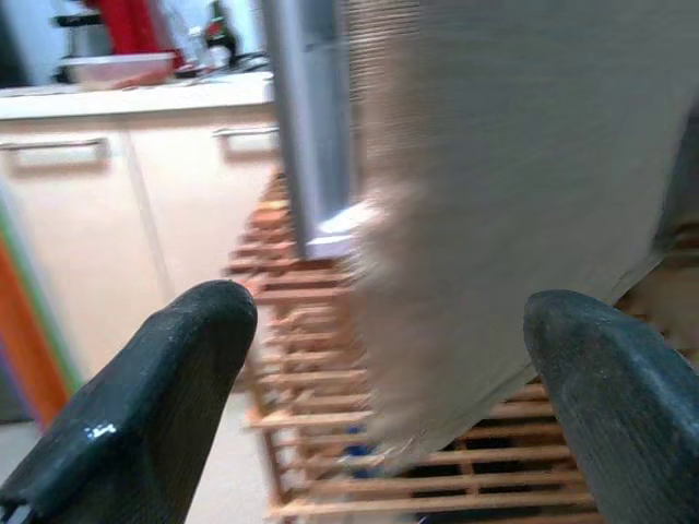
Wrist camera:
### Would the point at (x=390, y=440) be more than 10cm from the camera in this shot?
Yes.

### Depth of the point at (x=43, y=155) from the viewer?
0.900m.

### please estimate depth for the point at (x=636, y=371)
0.066m.

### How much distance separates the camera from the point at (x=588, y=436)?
0.078m.

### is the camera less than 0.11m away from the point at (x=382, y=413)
No.

